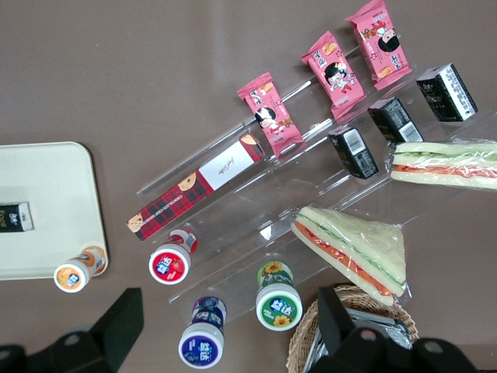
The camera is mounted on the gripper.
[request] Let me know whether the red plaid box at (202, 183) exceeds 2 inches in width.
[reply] Nope
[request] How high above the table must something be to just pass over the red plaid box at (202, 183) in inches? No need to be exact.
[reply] It reaches 4 inches.
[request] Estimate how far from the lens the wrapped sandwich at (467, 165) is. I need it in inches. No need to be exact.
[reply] Roughly 13 inches.
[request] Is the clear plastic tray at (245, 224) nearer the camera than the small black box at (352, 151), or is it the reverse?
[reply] The small black box is closer to the camera.
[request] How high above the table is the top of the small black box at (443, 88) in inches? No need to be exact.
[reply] It reaches 6 inches.
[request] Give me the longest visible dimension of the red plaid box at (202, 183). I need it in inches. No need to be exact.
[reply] My estimate is 9 inches.
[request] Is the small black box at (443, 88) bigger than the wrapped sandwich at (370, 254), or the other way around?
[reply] my pick is the wrapped sandwich
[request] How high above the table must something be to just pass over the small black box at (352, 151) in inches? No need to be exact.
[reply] Its top is 6 inches up.
